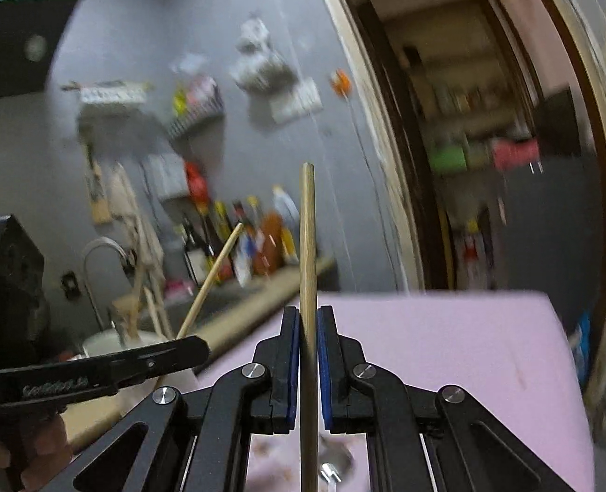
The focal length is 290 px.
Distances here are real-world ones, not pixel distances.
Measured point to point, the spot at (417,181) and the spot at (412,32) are 1.2 m apart.
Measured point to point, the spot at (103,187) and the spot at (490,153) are 2.1 m apart.
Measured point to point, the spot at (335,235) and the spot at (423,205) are 0.7 m apart.
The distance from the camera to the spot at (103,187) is 0.8 m.
